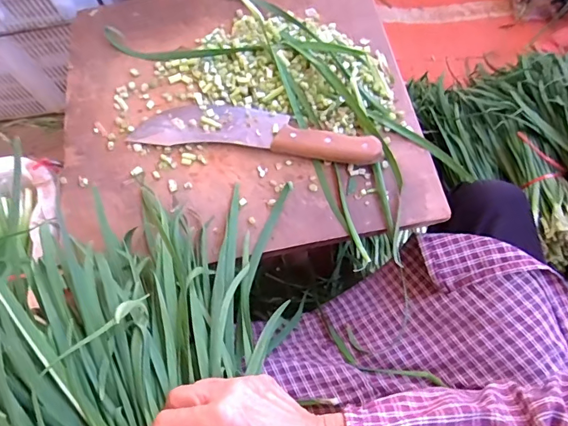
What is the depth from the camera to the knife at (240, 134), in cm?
48.1
